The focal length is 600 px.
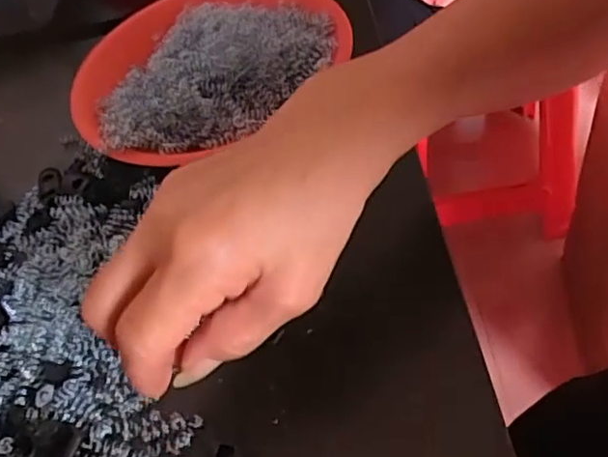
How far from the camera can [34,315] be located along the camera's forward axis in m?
0.332

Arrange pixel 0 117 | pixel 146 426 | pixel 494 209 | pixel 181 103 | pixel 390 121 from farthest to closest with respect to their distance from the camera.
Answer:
pixel 494 209 > pixel 0 117 > pixel 181 103 > pixel 146 426 > pixel 390 121

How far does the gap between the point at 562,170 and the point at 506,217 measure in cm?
12.7

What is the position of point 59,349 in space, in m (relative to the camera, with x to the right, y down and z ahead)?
(-0.125, 0.061, 0.317)

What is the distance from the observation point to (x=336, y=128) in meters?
0.237

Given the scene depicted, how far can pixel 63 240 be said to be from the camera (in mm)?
365

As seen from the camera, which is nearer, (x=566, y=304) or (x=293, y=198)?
(x=293, y=198)

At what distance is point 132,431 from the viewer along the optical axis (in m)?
0.287

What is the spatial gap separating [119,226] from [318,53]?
17.2 cm

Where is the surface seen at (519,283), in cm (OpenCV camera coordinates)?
(40.0, 10.1, 112.4)

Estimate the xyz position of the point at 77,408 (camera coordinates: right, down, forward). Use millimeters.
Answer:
(-109, 86, 300)

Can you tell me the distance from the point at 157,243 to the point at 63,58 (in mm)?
392

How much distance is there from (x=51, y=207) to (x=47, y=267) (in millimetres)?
48

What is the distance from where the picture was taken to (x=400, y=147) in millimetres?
251

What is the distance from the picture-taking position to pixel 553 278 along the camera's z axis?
1133 mm

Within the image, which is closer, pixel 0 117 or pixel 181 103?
pixel 181 103

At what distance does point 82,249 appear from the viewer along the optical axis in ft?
1.172

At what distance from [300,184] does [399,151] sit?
50mm

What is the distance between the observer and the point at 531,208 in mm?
1090

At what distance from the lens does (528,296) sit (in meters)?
1.127

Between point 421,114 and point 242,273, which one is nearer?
point 242,273

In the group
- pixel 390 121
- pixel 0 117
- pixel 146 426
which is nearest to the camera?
pixel 390 121
